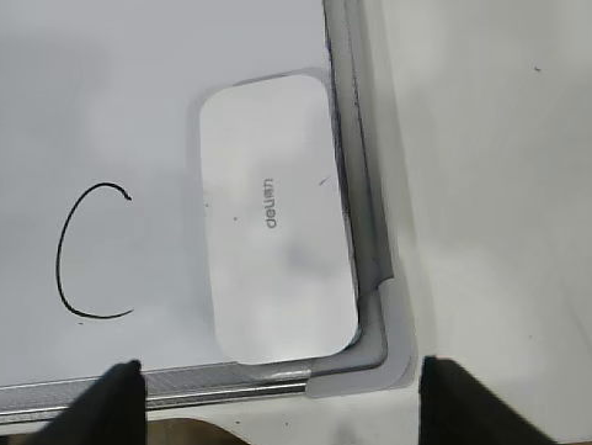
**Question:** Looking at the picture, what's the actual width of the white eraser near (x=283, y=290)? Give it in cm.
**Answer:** 5.9

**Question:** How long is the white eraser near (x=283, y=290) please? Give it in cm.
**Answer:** 12.8

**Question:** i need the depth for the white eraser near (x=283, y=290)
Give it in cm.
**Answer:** 25.1

